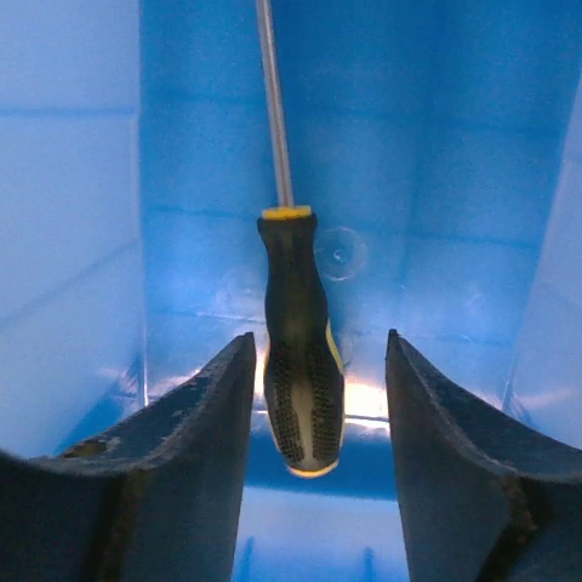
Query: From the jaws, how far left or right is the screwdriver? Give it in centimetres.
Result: 0.6 left
